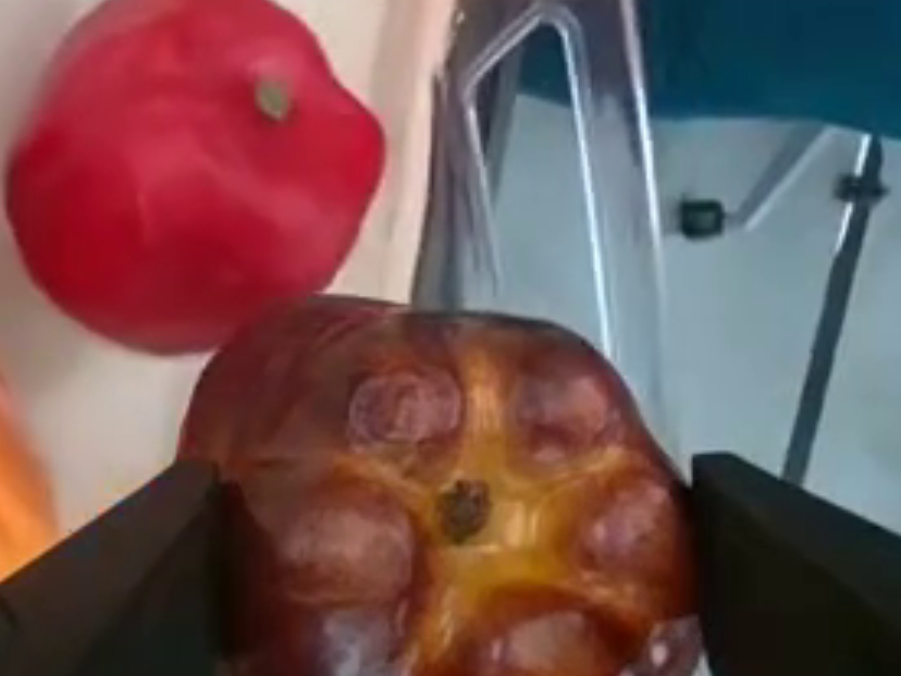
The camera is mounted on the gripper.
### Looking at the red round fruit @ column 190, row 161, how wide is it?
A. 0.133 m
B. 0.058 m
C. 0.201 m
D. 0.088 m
B

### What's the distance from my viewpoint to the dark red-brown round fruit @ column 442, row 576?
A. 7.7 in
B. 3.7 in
B

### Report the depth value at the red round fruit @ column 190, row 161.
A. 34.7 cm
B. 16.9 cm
B

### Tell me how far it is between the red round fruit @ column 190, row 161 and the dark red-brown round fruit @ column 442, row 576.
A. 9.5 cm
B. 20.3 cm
A

